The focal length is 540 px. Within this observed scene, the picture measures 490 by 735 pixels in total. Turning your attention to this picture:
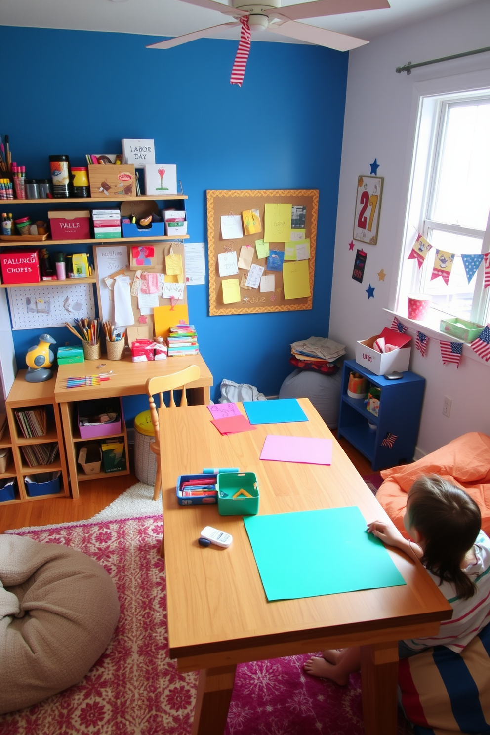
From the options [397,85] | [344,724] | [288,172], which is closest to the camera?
[344,724]

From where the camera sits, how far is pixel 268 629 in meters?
1.32

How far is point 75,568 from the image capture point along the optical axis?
87.3 inches

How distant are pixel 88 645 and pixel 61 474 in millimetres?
1310

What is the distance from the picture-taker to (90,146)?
3164 millimetres

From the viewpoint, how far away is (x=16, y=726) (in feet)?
6.14

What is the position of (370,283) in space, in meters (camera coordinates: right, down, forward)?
(0.81, -0.55, 3.49)

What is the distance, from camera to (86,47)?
2.99 metres

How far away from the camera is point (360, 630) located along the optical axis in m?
1.37

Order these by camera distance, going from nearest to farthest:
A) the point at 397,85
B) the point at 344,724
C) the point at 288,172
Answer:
the point at 344,724 → the point at 397,85 → the point at 288,172

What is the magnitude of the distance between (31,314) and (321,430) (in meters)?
2.06

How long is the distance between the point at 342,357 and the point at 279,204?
1.16 meters

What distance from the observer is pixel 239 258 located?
12.0ft

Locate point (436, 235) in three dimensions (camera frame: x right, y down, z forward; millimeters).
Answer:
(1087, -746, 3041)

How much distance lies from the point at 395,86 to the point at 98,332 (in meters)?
2.29

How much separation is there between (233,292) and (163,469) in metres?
2.01

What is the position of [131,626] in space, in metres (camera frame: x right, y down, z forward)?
(-0.48, 1.09, 2.25)

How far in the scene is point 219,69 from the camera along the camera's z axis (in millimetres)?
3252

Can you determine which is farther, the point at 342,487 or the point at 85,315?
the point at 85,315

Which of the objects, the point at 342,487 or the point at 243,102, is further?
the point at 243,102

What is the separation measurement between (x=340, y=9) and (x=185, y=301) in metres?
2.30

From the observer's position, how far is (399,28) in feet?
9.51

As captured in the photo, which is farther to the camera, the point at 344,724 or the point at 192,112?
the point at 192,112
